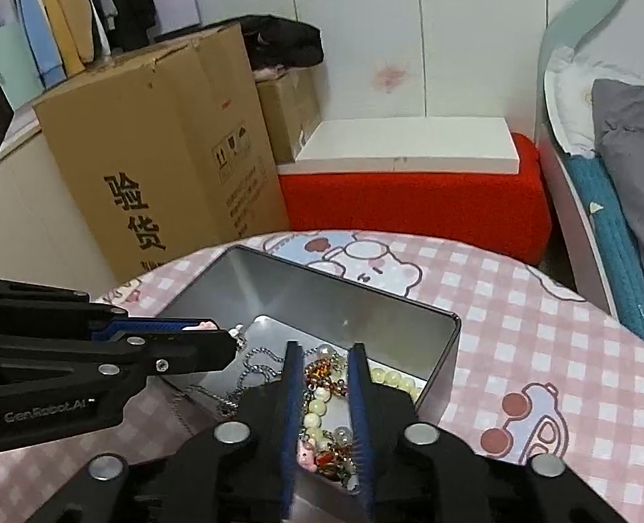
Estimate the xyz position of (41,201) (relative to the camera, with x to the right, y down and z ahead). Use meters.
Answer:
(-0.696, -0.144, 0.846)

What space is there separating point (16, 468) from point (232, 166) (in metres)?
0.762

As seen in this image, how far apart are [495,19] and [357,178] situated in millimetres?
655

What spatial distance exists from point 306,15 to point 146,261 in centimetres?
88.6

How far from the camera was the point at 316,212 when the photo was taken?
3.904ft

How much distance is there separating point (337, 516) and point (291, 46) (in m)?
1.099

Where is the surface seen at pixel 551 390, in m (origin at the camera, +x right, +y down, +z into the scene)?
(0.132, 0.075, 0.203)

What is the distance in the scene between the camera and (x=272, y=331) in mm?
274

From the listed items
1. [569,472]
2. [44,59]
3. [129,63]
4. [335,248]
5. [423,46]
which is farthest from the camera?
[423,46]

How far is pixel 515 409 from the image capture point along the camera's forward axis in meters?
0.201

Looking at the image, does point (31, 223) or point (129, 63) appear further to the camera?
point (31, 223)

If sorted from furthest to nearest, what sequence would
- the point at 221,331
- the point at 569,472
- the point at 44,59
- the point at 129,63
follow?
the point at 44,59
the point at 129,63
the point at 221,331
the point at 569,472

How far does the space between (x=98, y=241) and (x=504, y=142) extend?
1.171m

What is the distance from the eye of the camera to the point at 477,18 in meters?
1.012

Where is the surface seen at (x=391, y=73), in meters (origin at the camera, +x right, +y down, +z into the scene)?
(0.223, -0.598, 1.207)

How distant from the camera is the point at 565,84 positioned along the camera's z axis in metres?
0.957

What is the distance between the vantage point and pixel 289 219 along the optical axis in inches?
47.95

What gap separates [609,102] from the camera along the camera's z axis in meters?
0.804

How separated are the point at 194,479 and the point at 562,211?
3.505ft

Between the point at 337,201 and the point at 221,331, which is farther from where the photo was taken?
the point at 337,201

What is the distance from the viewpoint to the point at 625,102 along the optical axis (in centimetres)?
77.4

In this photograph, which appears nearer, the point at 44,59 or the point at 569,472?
the point at 569,472

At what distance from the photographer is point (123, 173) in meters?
0.815
